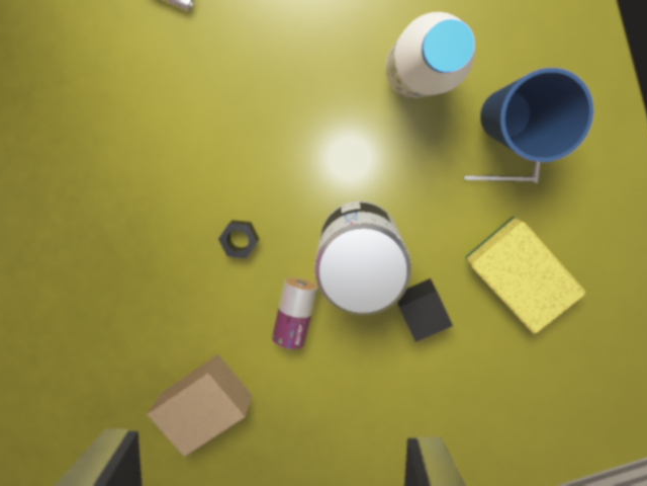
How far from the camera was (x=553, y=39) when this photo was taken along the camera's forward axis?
0.458m

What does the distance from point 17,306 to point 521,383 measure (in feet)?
1.702

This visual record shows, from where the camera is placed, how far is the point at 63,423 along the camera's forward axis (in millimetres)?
569

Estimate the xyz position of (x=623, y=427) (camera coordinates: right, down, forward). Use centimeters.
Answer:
(31.1, 19.1, 54.5)

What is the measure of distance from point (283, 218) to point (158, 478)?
12.81 inches

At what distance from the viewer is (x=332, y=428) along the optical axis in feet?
1.831

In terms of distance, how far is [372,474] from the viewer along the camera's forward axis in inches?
22.42

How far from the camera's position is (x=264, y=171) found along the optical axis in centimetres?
49.5

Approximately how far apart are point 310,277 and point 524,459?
0.300 metres

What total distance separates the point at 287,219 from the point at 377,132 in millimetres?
117

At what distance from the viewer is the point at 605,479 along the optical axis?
1617 mm

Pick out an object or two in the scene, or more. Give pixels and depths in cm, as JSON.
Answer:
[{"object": "cup", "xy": [540, 114], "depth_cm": 45.0}, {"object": "nut", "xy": [230, 246], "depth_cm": 50.3}, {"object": "can", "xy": [361, 259], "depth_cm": 39.8}, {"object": "hex key", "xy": [506, 177], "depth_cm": 48.3}, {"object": "battery", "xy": [294, 313], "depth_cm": 49.3}, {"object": "sponge", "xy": [525, 274], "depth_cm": 47.8}]

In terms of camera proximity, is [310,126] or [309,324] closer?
[310,126]

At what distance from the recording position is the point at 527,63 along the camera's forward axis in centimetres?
46.4

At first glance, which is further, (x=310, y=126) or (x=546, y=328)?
(x=546, y=328)

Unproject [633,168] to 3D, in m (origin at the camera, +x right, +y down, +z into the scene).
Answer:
(0.284, -0.068, 0.482)

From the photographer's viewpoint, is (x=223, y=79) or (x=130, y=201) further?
(x=130, y=201)

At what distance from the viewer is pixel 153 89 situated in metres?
0.481
